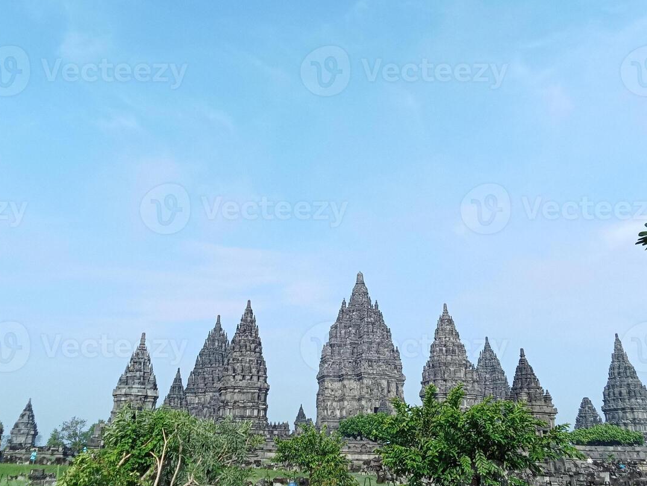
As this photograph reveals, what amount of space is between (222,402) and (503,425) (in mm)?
55200

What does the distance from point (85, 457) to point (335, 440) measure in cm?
1329

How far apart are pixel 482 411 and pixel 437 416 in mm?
1704

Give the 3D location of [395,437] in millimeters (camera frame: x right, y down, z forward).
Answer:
(2454, 6649, 19347)

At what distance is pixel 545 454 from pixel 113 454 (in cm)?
1366

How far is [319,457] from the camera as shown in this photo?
2636 cm

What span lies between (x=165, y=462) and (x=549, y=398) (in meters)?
58.8

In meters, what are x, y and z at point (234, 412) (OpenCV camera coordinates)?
(-10.56, 20.17, 66.94)

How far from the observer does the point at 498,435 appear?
17.4 m

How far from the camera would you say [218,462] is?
19.0 m

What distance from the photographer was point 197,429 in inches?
730

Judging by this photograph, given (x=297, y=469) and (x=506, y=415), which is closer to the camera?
(x=506, y=415)

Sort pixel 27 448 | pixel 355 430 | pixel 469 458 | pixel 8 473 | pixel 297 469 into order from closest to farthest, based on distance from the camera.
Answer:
pixel 469 458, pixel 8 473, pixel 297 469, pixel 27 448, pixel 355 430

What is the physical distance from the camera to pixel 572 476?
37429mm

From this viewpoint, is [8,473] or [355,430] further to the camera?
[355,430]

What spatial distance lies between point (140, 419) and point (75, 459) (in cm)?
268

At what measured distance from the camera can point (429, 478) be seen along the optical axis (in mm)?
18177

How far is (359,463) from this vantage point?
53.8 meters

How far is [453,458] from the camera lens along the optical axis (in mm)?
17677

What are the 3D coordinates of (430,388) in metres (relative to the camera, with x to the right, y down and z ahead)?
(3.91, 5.32, 20.70)

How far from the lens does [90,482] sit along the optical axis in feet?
53.6

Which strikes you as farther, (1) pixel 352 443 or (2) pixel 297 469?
(1) pixel 352 443

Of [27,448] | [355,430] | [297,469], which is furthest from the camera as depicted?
[355,430]
